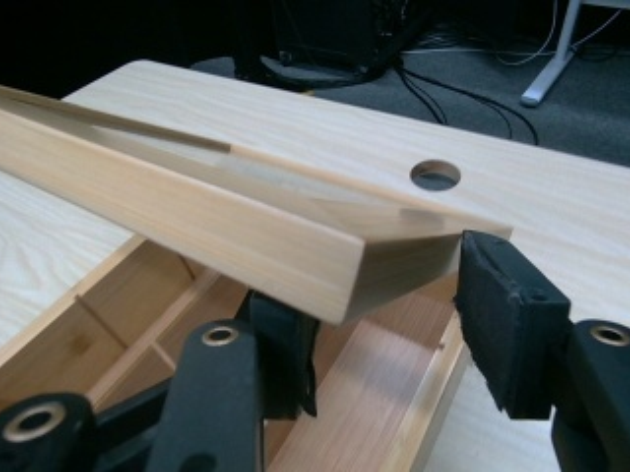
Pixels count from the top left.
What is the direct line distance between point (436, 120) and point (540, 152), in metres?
1.172 m

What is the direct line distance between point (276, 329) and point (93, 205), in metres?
0.049 m

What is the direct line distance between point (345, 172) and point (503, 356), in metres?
0.377 m

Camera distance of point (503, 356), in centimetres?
7.3 cm

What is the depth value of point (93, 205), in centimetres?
9.3 cm

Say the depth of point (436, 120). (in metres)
1.519 m

